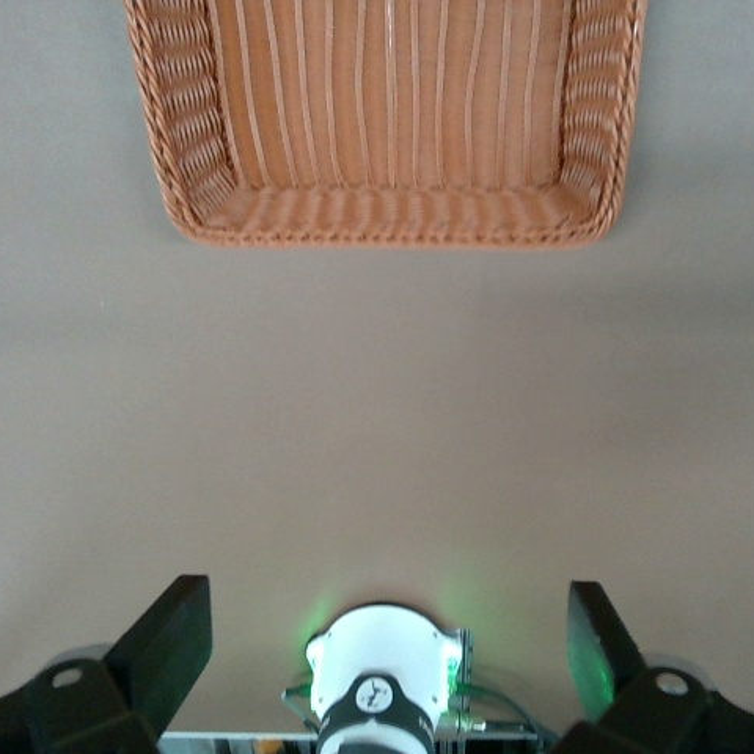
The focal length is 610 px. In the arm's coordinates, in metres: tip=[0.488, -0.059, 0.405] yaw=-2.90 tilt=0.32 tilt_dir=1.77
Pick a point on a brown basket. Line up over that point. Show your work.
Brown basket: at (173, 165)
Going straight down, the gripper lands at: (421, 270)
Gap right in the picture ≈ -0.178 m
Gap up in the picture ≈ 0.096 m
Picture right, in the arm's axes = (cos(yaw), sin(yaw)) = (cos(-2.90), sin(-2.90)) = (-0.971, -0.239)
Picture up, in the arm's axes = (-sin(yaw), cos(yaw)) = (0.239, -0.971)
Move = gap right × picture right + gap up × picture up = -0.178 × (-0.971, -0.239) + 0.096 × (0.239, -0.971) = (0.196, -0.051) m
New position = tip + move = (0.488, -0.059) + (0.196, -0.051) = (0.684, -0.110) m
Distance to move = √(0.196² + (-0.051)²) = 0.203 m
Lined up before the move (within 0.02 m)? 0.203 ≥ 0.02, so no
